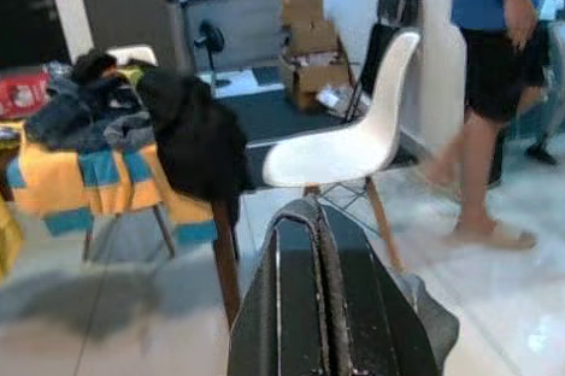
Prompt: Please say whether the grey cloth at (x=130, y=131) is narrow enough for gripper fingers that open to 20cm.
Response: Yes.

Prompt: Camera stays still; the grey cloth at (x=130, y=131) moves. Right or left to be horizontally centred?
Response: Right.

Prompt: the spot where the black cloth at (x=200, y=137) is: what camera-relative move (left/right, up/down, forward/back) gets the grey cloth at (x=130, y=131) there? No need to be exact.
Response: 13cm right, 1cm down and 1cm forward.

